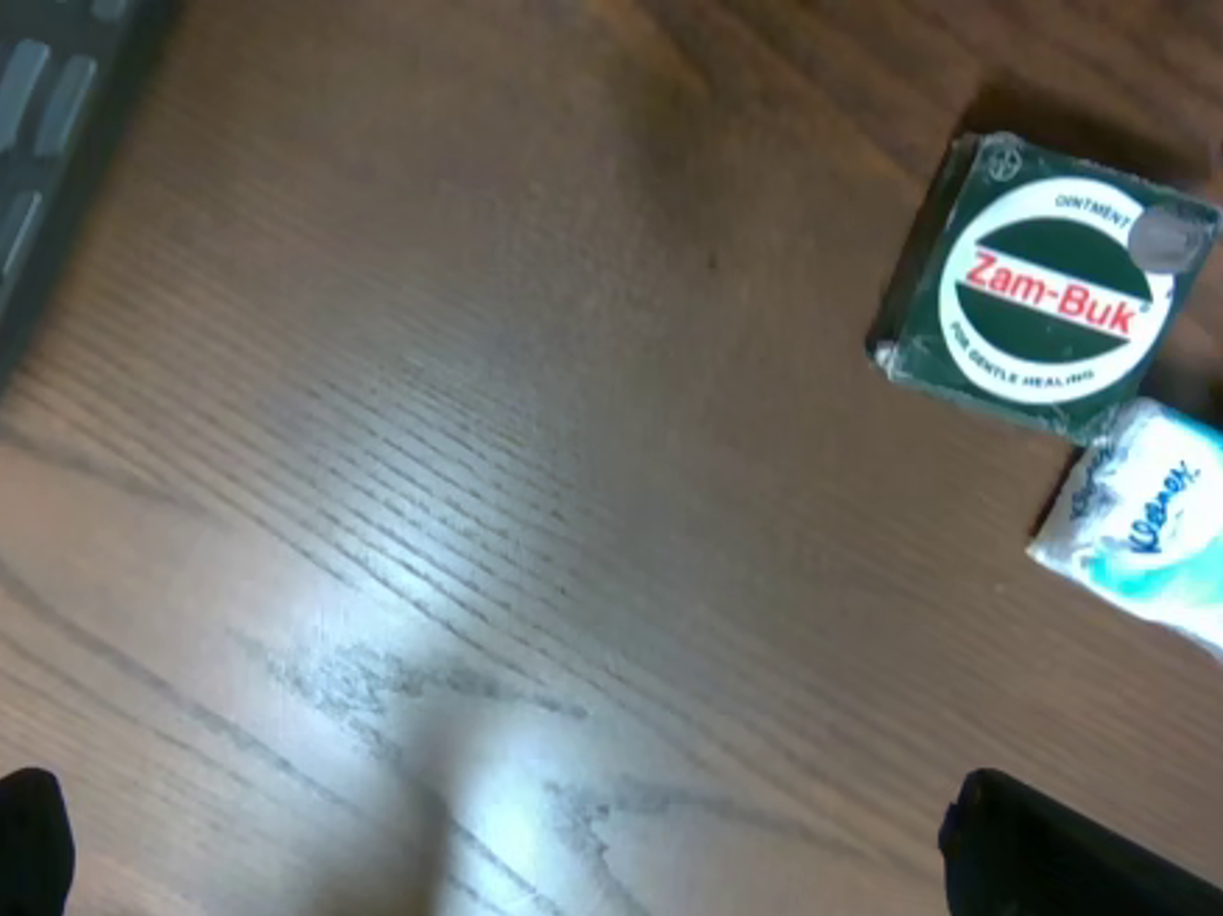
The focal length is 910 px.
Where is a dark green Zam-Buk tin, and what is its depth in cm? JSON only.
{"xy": [1059, 249], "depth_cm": 22.6}
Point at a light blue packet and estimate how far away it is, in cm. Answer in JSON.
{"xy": [1213, 534], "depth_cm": 23.3}
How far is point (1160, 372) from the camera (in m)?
0.252
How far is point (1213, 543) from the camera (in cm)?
23.3
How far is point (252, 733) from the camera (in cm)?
32.2
